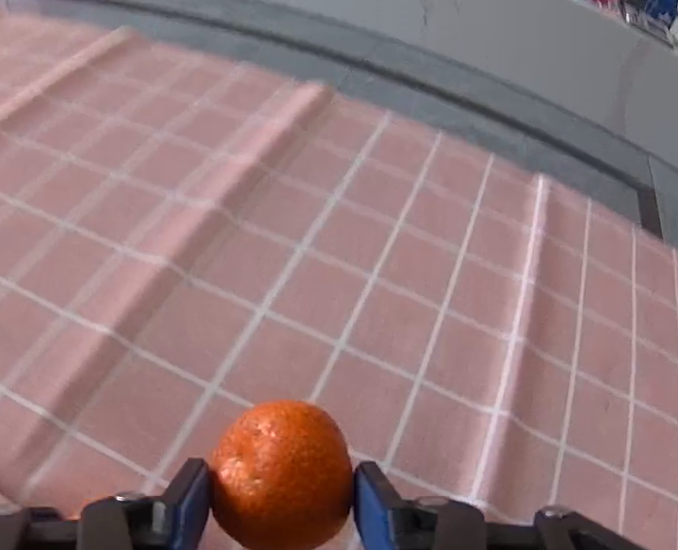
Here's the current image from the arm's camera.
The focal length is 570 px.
How far does the spot at [484, 435] lie from the point of view of this shot (cm)? Digits only.
Answer: 23.8
From the camera's point of view, is the spot at [446, 251] more than 40 cm away? (Y/N)
Answer: N
Can you tell if the spot at [442, 116] is more than 60 cm away from the camera? (Y/N)
Answer: Y
Could you estimate how far the spot at [462, 532] is from the camera (cm)? Digits only.
Answer: 8.6
Can you tell how far the spot at [393, 285] is from the camera (cm)? Digits only.
Answer: 28.8
Estimate the camera's range to the spot at [510, 81]. Use cm. Digits only.
Answer: 146.4
